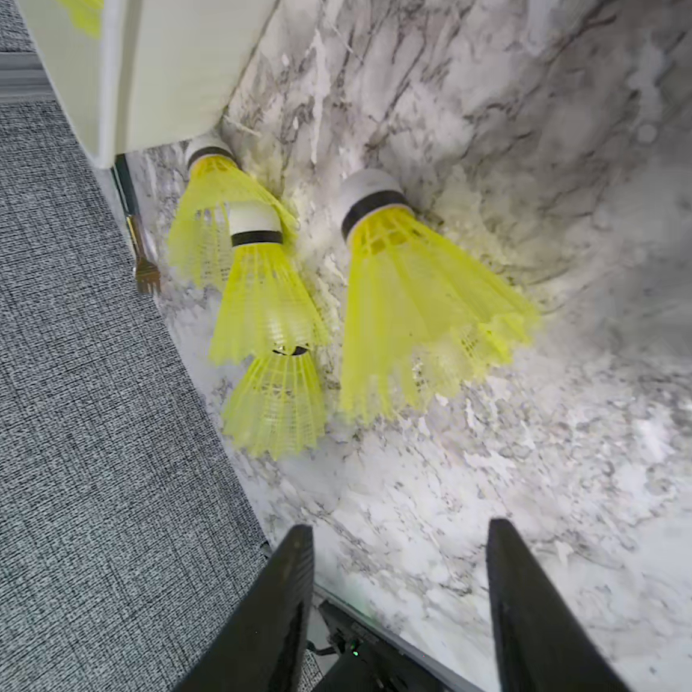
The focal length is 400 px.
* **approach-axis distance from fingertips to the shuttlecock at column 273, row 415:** 11 centimetres
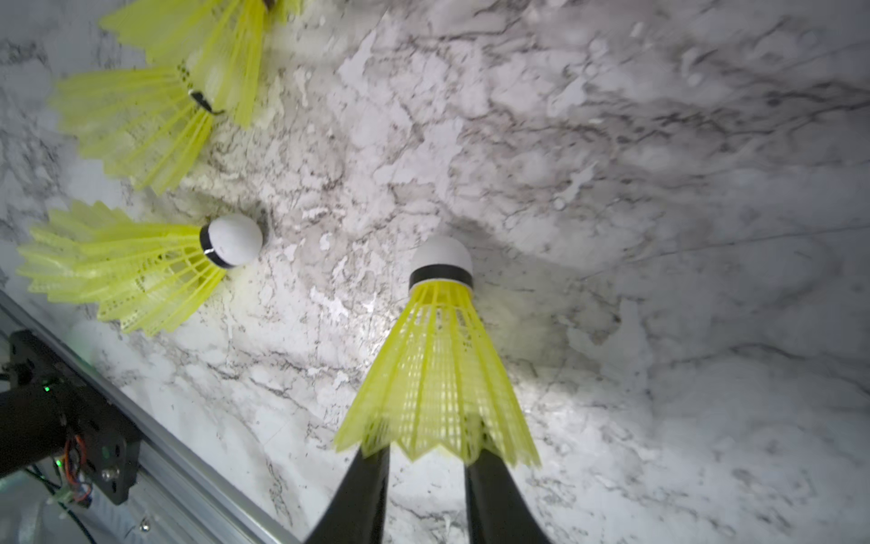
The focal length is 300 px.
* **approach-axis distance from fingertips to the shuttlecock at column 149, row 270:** 8 centimetres
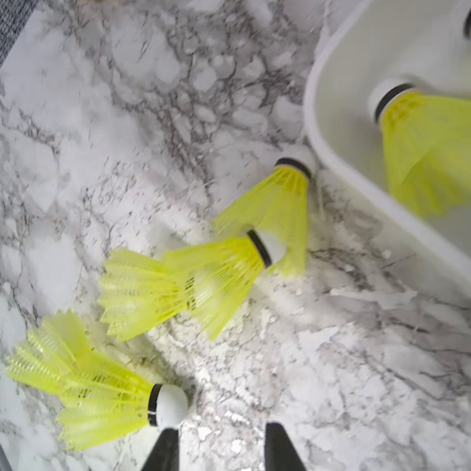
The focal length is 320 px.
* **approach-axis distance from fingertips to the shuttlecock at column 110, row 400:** 9 centimetres
